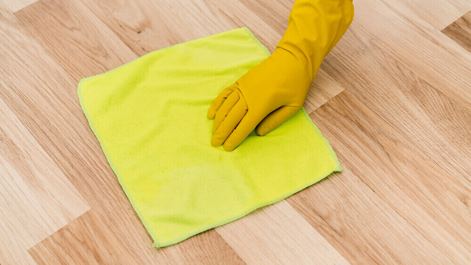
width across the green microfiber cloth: 34.9 cm
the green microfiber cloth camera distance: 88.2 cm
